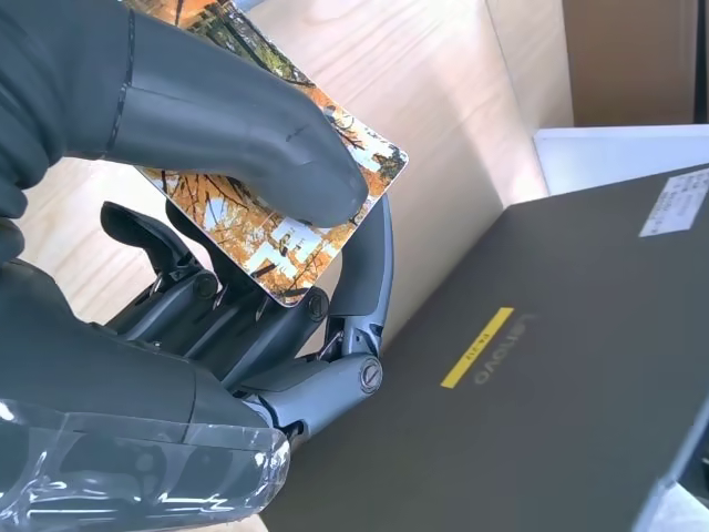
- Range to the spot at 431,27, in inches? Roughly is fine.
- ~15 inches
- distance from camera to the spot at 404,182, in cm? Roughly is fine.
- ~39 centimeters
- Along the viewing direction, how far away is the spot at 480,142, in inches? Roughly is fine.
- ~17 inches
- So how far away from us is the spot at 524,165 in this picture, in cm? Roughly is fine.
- ~48 centimeters
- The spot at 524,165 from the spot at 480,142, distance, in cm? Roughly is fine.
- ~7 centimeters
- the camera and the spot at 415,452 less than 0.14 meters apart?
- nope
